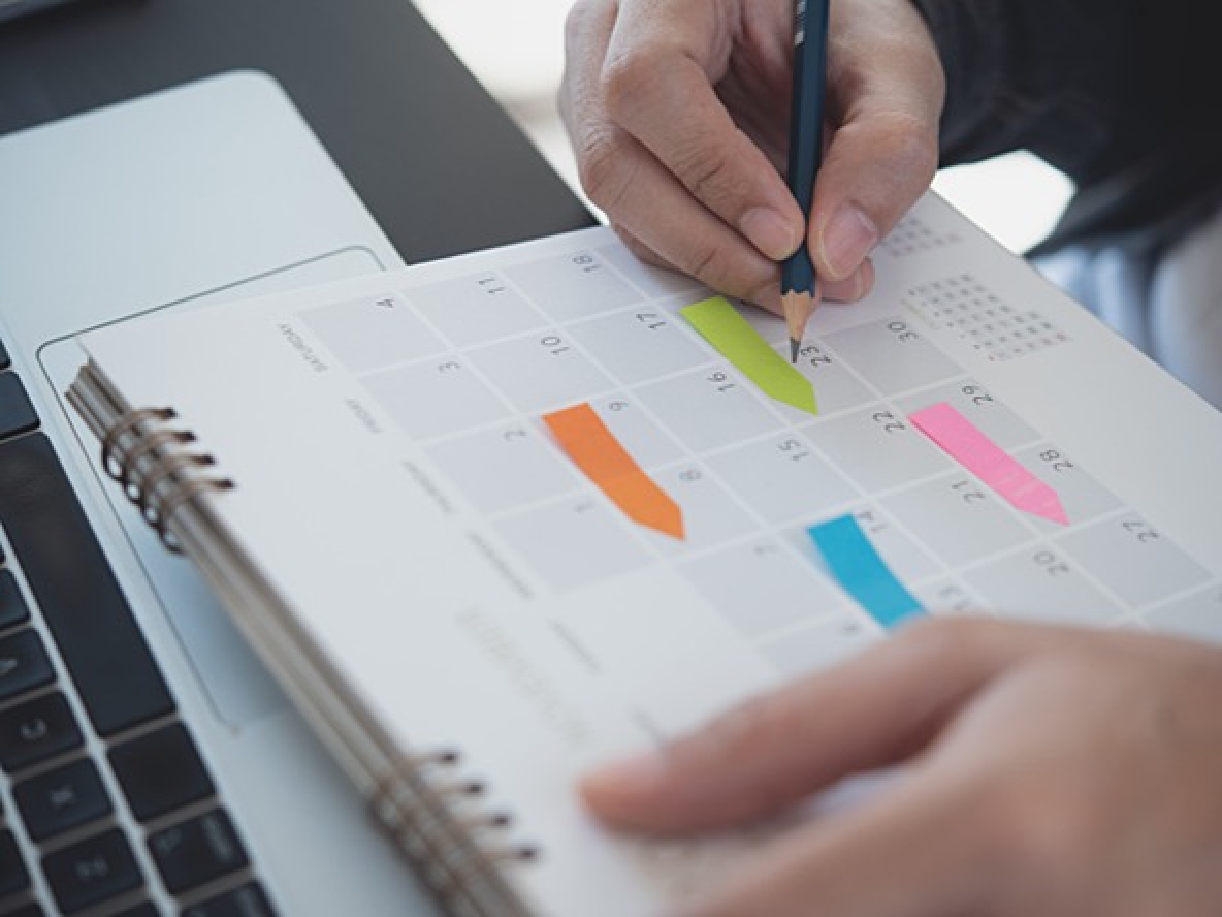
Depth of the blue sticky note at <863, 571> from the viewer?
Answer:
17.1 in, roughly.
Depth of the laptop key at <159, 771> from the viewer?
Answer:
16.5 in, roughly.
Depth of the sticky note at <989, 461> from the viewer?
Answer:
18.4 in, roughly.
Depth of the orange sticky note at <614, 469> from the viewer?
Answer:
17.7 in, roughly.
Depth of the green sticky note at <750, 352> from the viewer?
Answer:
19.4 in, roughly.
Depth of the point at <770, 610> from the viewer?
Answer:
16.6 in, roughly.
